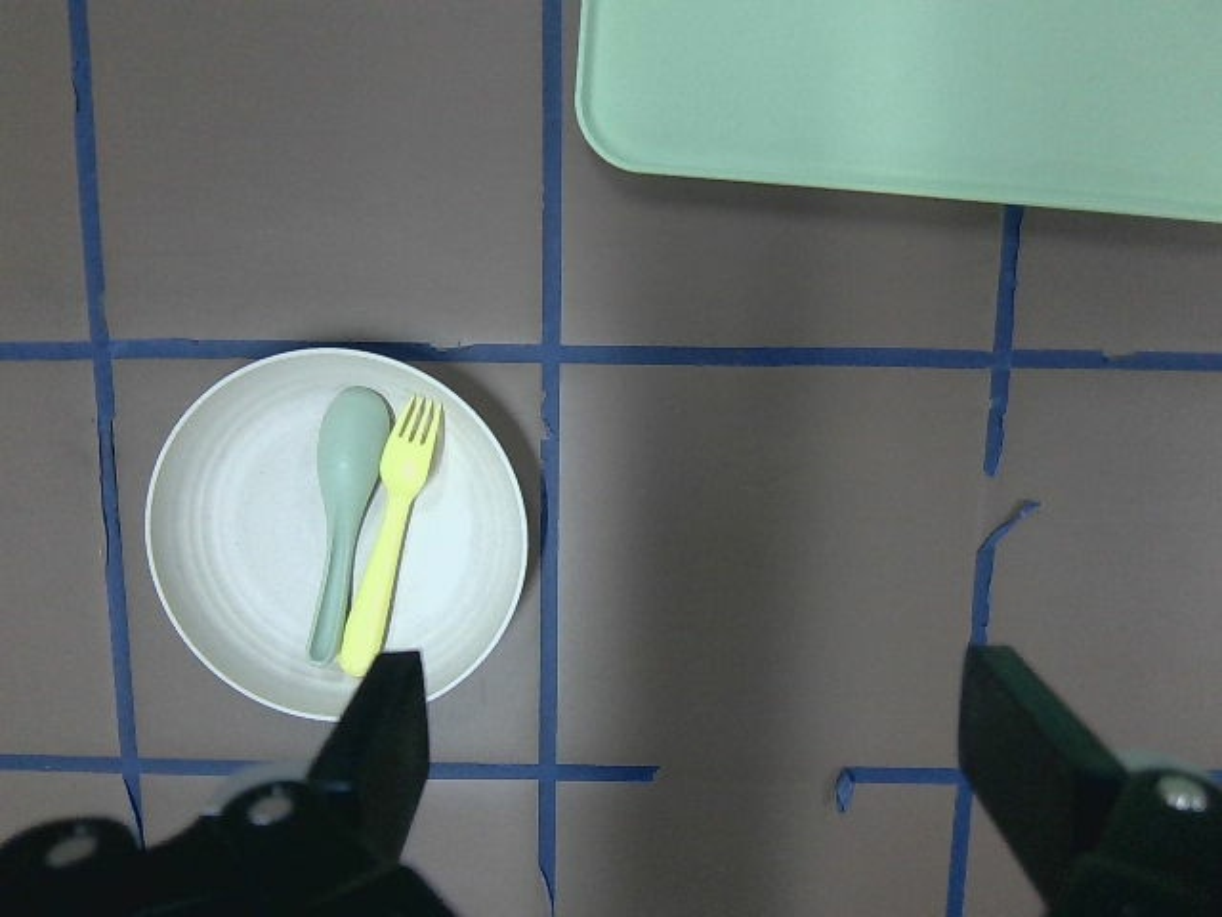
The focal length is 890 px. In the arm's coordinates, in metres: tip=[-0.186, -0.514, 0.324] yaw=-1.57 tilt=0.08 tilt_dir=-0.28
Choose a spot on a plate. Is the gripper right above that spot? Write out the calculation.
Plate: pixel (235, 520)
Spot straight below the gripper: (648, 452)
Offset right in the picture ≈ -0.223 m
Offset up in the picture ≈ -0.033 m
Picture right, in the arm's axes = (cos(yaw), sin(yaw)) = (cos(-1.57), sin(-1.57)) = (0.001, -1.000)
Picture up, in the arm's axes = (-sin(yaw), cos(yaw)) = (1.000, 0.001)
Move = offset right × picture right + offset up × picture up = -0.223 × (0.001, -1.000) + (-0.033) × (1.000, 0.001) = (-0.033, 0.223) m
Goal = tip + move = (-0.186, -0.514) + (-0.033, 0.223) = (-0.219, -0.291) m
Length of the move = √((-0.033)² + 0.223²) = 0.225 m
Lined up (within 0.02 m)? 0.225 ≥ 0.02, so no
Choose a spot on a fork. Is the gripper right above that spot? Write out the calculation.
Fork: pixel (405, 463)
Spot straight below the gripper: (648, 452)
Offset right in the picture ≈ -0.126 m
Offset up in the picture ≈ -0.001 m
Picture right, in the arm's axes = (cos(yaw), sin(yaw)) = (cos(-1.57), sin(-1.57)) = (0.001, -1.000)
Picture up, in the arm's axes = (-sin(yaw), cos(yaw)) = (1.000, 0.001)
Move = offset right × picture right + offset up × picture up = -0.126 × (0.001, -1.000) + (-0.001) × (1.000, 0.001) = (-0.001, 0.126) m
Goal = tip + move = (-0.186, -0.514) + (-0.001, 0.126) = (-0.187, -0.388) m
Length of the move = √((-0.001)² + 0.126²) = 0.126 m
Lined up (within 0.02 m)? 0.126 ≥ 0.02, so no
